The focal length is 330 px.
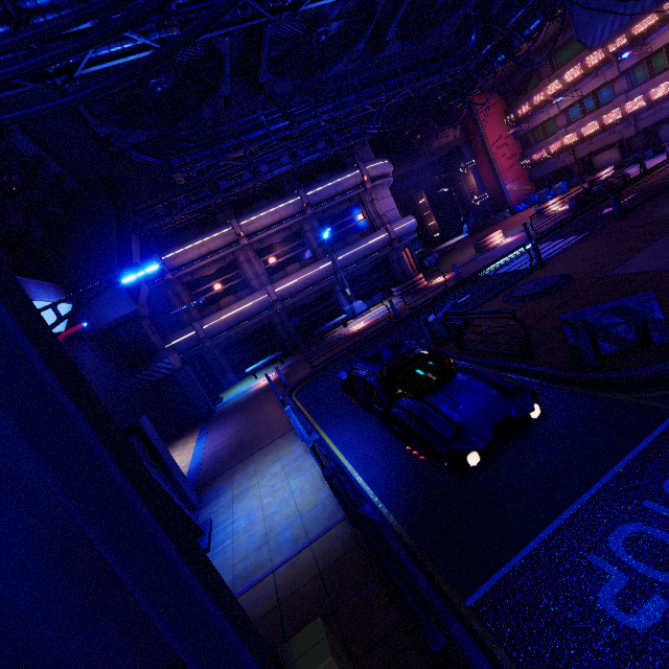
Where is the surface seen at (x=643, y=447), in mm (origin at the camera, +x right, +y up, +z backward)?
(4264, -1566, -4617)

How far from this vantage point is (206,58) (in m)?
11.4

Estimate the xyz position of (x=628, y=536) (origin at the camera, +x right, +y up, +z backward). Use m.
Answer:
(3.28, -2.26, -3.73)

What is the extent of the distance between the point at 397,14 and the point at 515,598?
726 inches

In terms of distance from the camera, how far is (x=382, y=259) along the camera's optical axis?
2525 centimetres

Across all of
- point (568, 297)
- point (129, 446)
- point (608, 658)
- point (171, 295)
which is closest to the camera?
point (129, 446)

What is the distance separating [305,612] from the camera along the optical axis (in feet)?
14.9

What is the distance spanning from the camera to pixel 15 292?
1121 mm

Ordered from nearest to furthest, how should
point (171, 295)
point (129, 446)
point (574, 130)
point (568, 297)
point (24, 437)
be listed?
point (24, 437), point (129, 446), point (568, 297), point (171, 295), point (574, 130)

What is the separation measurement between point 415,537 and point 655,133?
123 ft

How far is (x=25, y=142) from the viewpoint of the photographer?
11094 millimetres

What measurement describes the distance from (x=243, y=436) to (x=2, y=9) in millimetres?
11430

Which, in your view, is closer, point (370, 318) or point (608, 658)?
point (608, 658)

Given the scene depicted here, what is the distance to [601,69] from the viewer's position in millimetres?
27188

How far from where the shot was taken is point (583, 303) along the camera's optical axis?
9016 millimetres

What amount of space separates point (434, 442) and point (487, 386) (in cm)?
141

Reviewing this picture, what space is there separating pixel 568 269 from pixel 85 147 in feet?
63.7

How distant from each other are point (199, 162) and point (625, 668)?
678 inches

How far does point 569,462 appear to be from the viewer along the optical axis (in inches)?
195

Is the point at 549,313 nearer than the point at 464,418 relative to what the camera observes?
No

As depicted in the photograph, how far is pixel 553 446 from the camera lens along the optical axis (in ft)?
17.6

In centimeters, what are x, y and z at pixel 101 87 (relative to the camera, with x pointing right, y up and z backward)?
(-229, 243, -329)

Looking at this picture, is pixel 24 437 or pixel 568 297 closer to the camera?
pixel 24 437
